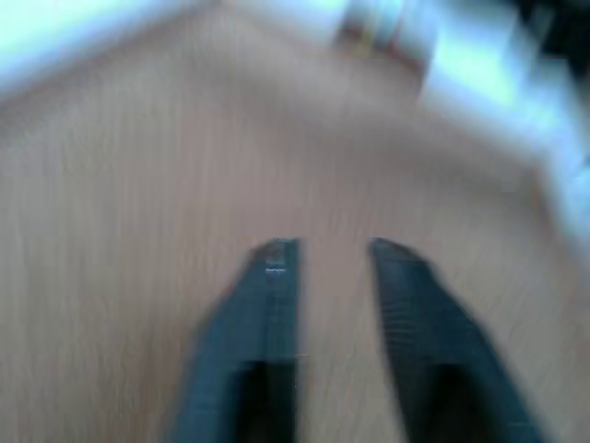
[request] How do the spot at pixel (390, 144) and the spot at pixel (260, 184) compare, which is closer to the camera?
[reply] Going with the spot at pixel (260, 184).
[request] Range to the spot at pixel (201, 229)?
[reply] The depth is 147mm.
[request] Report the depth difference of the spot at pixel (331, 203) with respect to the spot at pixel (170, 229).
[reply] 38mm, approximately.
[request] How far off is the spot at pixel (451, 299) from whoever took this picture?
[reply] The depth is 76mm.
[request] How far is the spot at pixel (260, 133) from where the picture was taken?
[reply] About 195mm from the camera.
